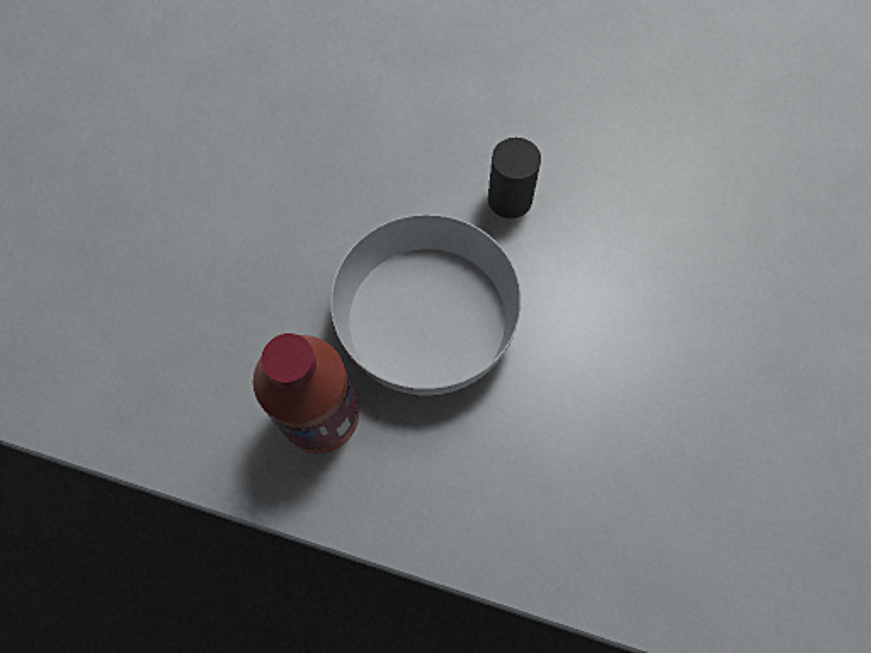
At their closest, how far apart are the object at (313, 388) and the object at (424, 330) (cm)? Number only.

1.1

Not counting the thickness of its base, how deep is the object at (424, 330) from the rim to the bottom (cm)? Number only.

3.9

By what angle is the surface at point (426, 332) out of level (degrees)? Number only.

0

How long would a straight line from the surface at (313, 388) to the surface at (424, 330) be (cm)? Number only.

14.2

